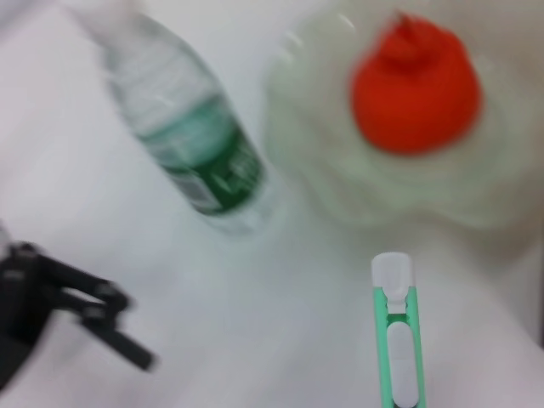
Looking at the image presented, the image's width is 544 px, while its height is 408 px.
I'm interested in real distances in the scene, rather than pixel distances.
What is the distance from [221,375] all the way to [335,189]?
143mm

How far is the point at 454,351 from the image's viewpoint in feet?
0.917

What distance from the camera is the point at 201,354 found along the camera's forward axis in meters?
0.326

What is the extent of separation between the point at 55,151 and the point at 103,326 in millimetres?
277

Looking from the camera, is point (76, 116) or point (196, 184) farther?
point (76, 116)

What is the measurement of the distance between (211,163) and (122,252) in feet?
0.432

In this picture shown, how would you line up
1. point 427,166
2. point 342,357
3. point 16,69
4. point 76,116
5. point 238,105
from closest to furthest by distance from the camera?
point 342,357 < point 427,166 < point 238,105 < point 76,116 < point 16,69

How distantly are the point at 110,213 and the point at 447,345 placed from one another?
10.82 inches

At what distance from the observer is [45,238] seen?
42.7 cm

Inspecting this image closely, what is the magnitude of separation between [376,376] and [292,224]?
0.383 ft

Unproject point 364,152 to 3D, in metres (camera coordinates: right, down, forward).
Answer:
(0.061, -0.037, 0.363)

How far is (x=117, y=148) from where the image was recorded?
45.8 centimetres

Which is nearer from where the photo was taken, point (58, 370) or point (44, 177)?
point (58, 370)

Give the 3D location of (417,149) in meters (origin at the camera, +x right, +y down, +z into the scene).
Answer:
(0.093, -0.037, 0.343)

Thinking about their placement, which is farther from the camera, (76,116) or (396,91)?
(76,116)

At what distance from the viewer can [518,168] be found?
320mm

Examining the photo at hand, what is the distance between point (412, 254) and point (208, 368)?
5.67 inches

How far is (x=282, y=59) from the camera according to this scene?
0.380 meters

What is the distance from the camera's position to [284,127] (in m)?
0.359

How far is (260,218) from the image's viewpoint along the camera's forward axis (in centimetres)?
36.5

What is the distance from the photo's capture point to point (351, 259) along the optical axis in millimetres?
328

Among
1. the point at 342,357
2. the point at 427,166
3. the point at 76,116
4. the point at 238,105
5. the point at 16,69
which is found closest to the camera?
the point at 342,357

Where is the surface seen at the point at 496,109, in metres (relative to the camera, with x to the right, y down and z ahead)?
(0.146, -0.064, 0.347)
